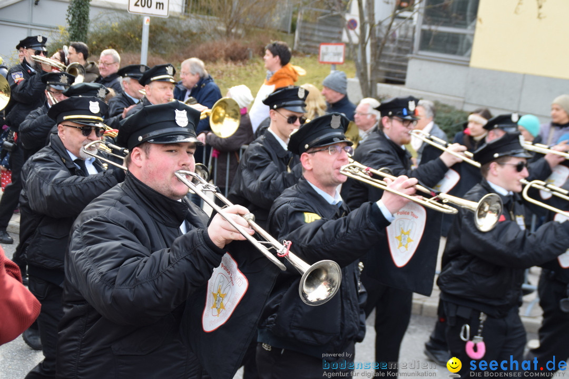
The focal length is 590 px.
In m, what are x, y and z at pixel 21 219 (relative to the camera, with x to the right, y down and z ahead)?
(-1.98, 0.23, 4.47)

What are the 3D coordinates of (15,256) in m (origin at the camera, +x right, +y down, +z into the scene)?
(-2.51, 0.63, 5.54)

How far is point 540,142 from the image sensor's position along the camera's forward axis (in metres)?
7.62

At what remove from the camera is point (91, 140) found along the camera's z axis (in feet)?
14.8

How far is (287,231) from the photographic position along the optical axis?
3.45 meters

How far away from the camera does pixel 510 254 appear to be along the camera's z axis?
4.08 meters

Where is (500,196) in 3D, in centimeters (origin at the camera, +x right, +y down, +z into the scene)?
(157, 5, 433)

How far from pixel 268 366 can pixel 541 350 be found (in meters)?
2.75

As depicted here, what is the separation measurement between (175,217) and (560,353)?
12.4 ft

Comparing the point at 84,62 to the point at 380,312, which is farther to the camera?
the point at 84,62

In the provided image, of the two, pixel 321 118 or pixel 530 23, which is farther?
pixel 530 23

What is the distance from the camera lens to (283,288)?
347 centimetres

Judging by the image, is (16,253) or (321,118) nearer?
(321,118)

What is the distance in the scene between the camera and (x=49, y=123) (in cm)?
623

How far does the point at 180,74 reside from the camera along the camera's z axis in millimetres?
8414

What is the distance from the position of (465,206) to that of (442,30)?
12.4 meters

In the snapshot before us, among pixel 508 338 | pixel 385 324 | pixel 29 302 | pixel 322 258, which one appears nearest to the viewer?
pixel 29 302

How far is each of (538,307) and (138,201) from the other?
19.4 feet

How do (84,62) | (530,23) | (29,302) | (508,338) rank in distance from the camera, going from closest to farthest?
(29,302)
(508,338)
(84,62)
(530,23)

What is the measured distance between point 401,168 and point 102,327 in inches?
126

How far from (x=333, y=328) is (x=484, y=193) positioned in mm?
1747

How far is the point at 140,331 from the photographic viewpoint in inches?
101

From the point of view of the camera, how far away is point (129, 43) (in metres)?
9.31
